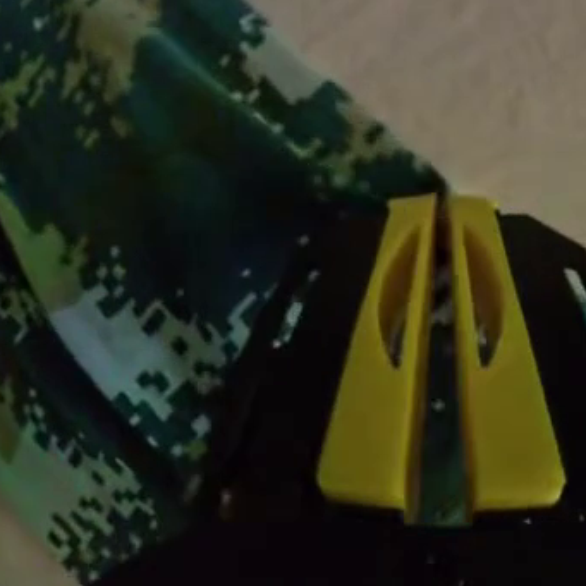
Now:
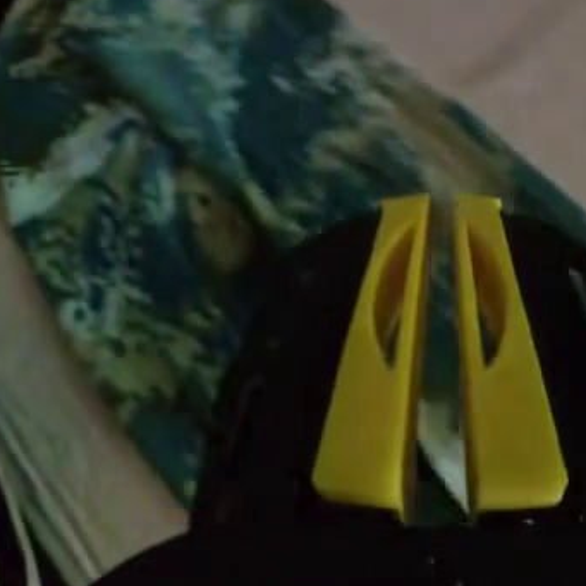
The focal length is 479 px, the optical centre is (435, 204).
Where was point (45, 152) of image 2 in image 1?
out of view
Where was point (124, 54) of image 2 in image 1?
out of view
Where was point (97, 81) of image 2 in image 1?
out of view
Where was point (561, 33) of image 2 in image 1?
out of view
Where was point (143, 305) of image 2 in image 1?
out of view
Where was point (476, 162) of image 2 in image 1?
out of view
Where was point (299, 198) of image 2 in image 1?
out of view
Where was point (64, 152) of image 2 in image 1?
out of view
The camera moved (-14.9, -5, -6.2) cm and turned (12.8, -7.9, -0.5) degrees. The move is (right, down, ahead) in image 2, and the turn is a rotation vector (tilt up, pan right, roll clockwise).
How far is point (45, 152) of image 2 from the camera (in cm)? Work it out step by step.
Same point in image 1: out of view, so can't triangulate
Depth ≈ 32.8 cm
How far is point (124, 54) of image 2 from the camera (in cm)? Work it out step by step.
Same point in image 1: out of view, so can't triangulate
Depth ≈ 33.8 cm
